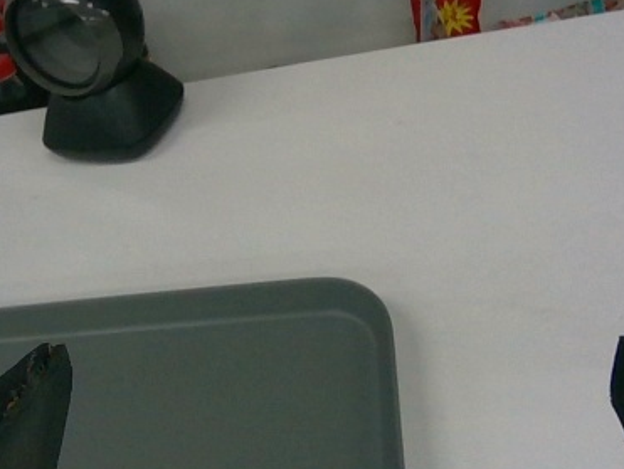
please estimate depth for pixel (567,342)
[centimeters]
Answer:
30.5 centimeters
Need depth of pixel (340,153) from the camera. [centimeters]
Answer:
43.9 centimeters
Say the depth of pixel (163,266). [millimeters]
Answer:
389 millimeters
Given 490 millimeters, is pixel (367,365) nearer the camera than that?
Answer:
yes
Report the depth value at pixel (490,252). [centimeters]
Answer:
35.2 centimeters
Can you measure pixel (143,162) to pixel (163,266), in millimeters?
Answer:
116 millimeters
